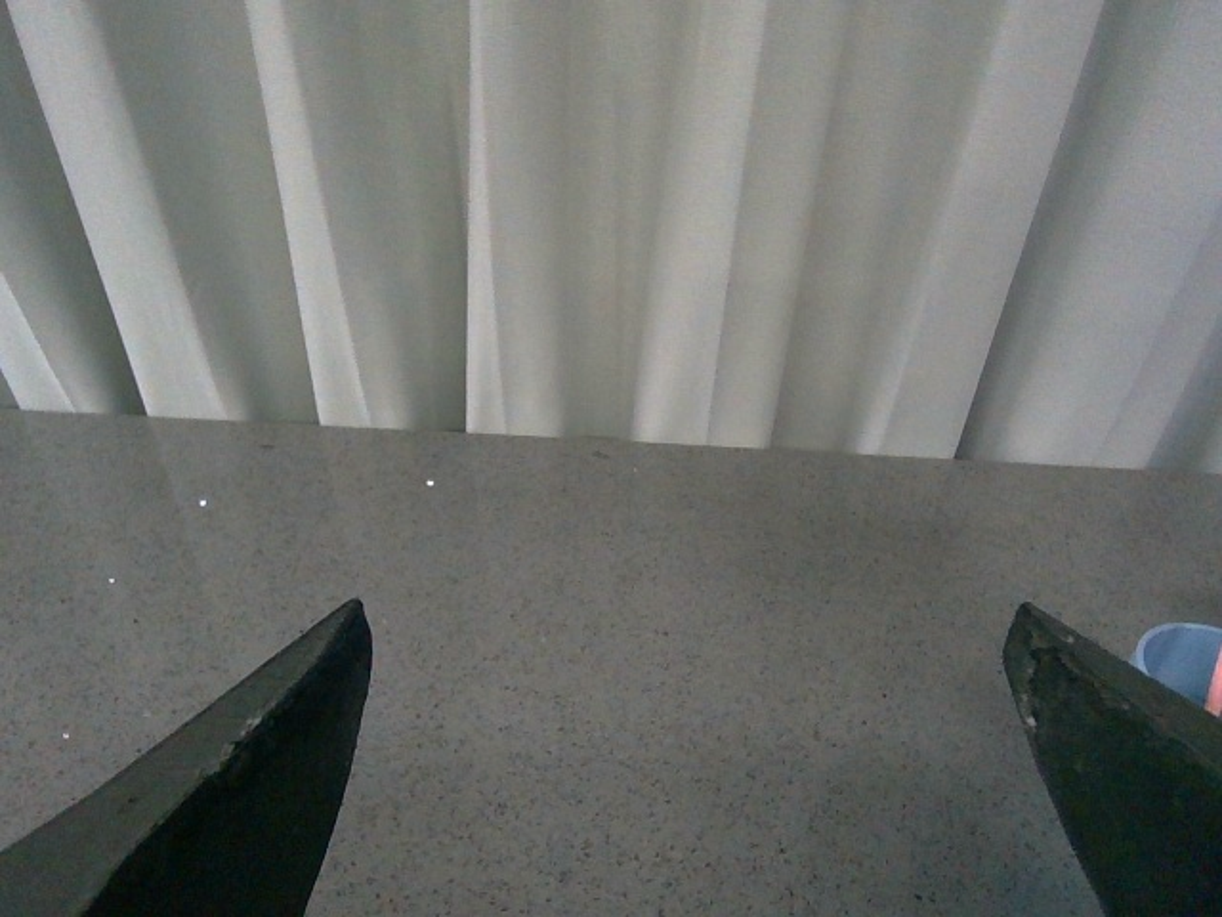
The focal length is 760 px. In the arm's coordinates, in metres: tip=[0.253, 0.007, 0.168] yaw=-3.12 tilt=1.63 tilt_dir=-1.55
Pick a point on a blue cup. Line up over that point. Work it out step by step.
Blue cup: pixel (1169, 654)
Where the gripper would land: below the picture
Gap right in the picture: about 0.257 m
Gap up in the picture: about 0.195 m
Picture right, in the arm's axes = (cos(yaw), sin(yaw)) = (cos(-3.12), sin(-3.12)) = (-1.000, -0.022)
Picture up, in the arm's axes = (-sin(yaw), cos(yaw)) = (0.022, -1.000)
Move = gap right * picture right + gap up * picture up = 0.257 * (-1.000, -0.022) + 0.195 * (0.022, -1.000) = (-0.253, -0.201) m
Goal = tip + move = (0.253, 0.007) + (-0.253, -0.201) = (0.000, -0.194) m
Distance to move = sqrt((-0.253)^2 + (-0.201)^2) = 0.323 m
Already lined up (within 0.02 m)? 0.323 >= 0.02, so no
